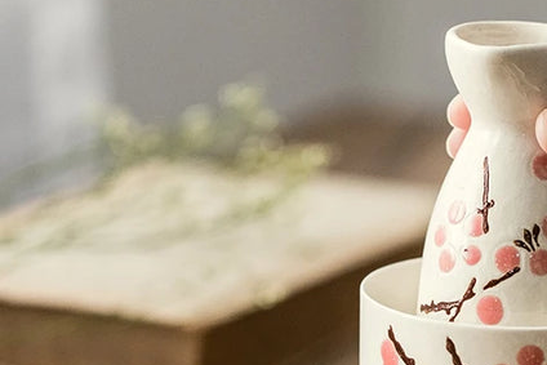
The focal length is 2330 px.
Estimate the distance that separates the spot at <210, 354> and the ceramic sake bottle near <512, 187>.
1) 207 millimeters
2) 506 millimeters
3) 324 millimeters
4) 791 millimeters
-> 3)
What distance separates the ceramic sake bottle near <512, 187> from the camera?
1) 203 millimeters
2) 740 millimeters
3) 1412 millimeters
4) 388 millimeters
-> 2)
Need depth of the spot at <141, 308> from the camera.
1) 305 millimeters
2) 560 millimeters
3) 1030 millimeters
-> 3)
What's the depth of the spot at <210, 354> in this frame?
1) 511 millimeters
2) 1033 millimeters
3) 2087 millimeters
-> 2)
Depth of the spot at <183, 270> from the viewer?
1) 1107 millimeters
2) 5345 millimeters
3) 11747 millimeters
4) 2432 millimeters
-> 1)
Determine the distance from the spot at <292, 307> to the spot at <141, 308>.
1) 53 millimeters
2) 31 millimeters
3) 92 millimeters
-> 3)
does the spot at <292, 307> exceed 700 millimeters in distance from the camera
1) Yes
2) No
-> 1)
